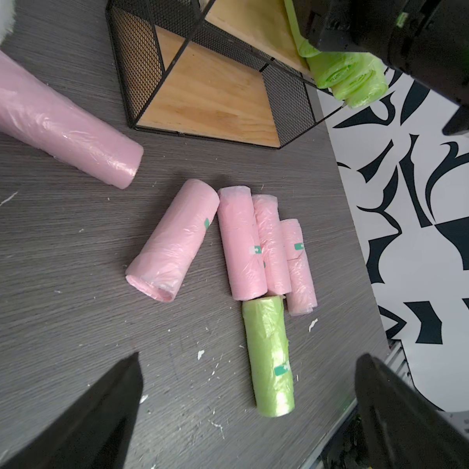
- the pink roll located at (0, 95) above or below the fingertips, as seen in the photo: above
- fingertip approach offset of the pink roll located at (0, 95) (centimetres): 16
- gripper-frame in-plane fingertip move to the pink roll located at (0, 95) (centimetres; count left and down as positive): 19, -8
